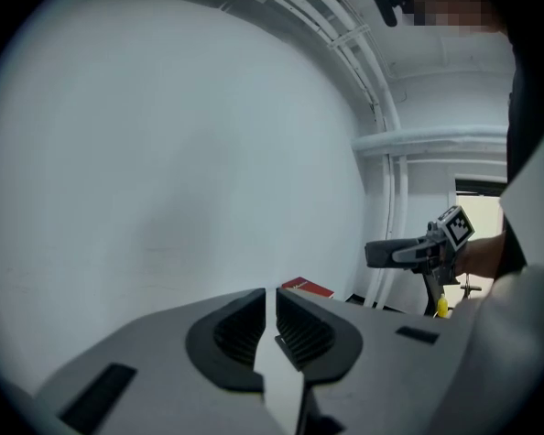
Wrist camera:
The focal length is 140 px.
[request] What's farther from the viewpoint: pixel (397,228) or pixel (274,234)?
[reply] Pixel (397,228)
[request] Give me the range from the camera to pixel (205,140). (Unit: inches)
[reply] 19.0 inches
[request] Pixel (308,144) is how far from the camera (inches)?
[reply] 33.6 inches
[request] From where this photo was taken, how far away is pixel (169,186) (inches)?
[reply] 16.6 inches
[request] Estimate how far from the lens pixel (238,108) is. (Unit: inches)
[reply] 21.6 inches
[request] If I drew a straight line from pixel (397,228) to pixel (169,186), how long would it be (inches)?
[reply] 76.6 inches
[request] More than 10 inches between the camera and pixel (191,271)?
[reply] Yes
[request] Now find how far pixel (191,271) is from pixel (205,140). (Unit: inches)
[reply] 20.8 inches
